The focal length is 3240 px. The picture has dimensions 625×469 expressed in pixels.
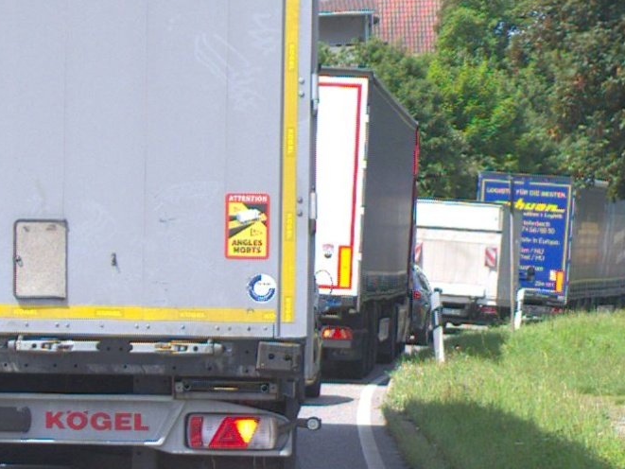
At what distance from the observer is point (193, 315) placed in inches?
487

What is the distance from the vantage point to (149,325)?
12300mm

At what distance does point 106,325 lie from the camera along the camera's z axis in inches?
484

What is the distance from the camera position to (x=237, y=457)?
1247cm

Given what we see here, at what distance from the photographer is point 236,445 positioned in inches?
491

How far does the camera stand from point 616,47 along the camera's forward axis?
161ft
